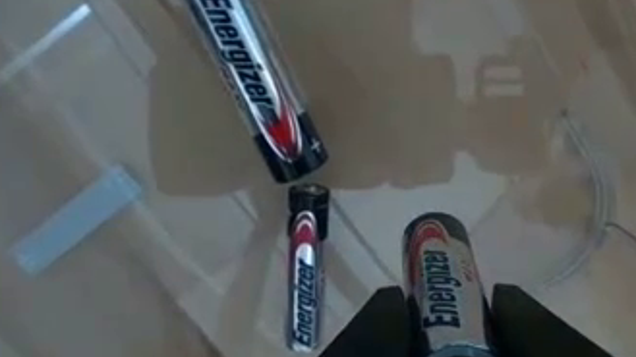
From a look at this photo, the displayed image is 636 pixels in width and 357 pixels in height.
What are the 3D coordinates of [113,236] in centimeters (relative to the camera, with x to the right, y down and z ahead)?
(-5.3, 1.5, 16.8)

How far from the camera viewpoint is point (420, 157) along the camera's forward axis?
6.28 inches

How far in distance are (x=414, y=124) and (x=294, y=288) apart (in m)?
0.05

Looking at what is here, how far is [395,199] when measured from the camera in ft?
0.53

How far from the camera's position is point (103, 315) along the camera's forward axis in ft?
0.57

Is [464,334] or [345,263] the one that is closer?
[464,334]

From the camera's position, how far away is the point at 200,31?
0.505 ft

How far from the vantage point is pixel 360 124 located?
15.8 centimetres

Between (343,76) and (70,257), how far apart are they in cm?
8.6

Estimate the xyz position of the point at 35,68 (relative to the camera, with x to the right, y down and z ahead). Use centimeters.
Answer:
(-6.7, -2.6, 15.8)

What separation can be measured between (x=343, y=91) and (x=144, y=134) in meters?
0.05

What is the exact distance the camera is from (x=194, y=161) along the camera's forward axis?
0.16m

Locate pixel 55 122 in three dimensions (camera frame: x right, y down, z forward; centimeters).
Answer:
(-6.4, -1.4, 16.1)

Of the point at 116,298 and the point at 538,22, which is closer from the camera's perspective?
the point at 538,22

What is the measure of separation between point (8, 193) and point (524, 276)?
0.14m

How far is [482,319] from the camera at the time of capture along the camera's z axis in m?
0.09

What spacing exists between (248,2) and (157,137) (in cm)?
4.2

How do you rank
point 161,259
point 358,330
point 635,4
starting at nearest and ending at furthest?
point 358,330 → point 635,4 → point 161,259

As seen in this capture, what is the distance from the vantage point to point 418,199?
0.533 ft

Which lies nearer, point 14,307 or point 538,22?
point 538,22

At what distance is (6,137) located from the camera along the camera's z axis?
163 millimetres

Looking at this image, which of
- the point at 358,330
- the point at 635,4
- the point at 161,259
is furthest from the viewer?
the point at 161,259
